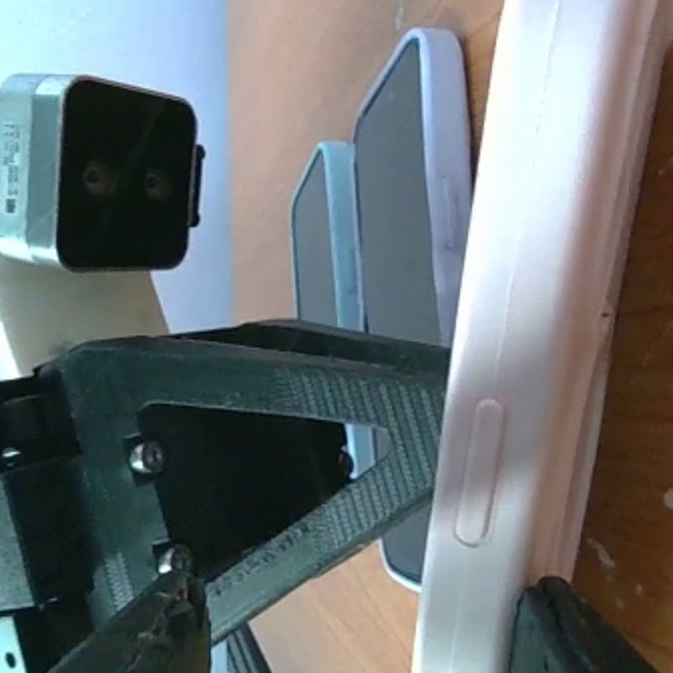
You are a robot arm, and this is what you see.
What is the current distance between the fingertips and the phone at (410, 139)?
roughly 14.6 centimeters
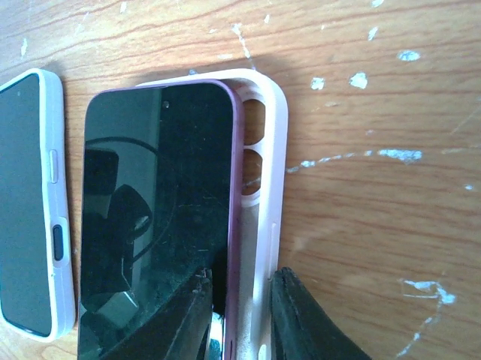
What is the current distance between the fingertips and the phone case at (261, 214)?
roughly 2.3 centimeters
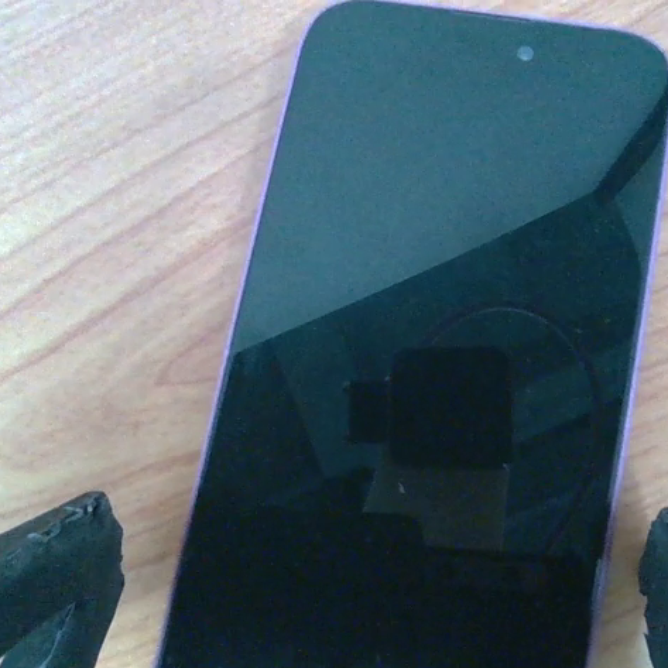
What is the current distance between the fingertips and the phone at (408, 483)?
roughly 0.8 centimeters
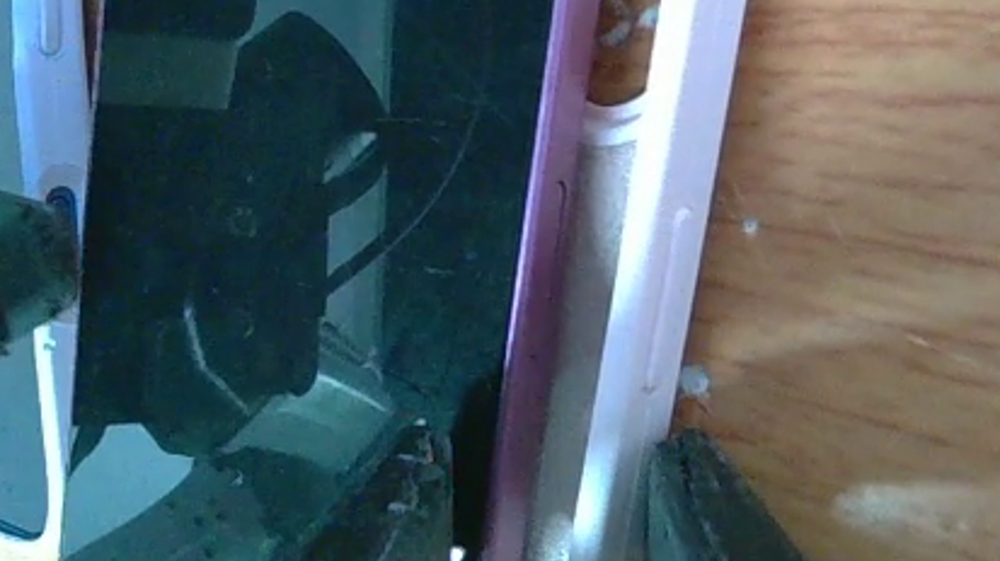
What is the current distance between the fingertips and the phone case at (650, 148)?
roughly 3.5 centimeters
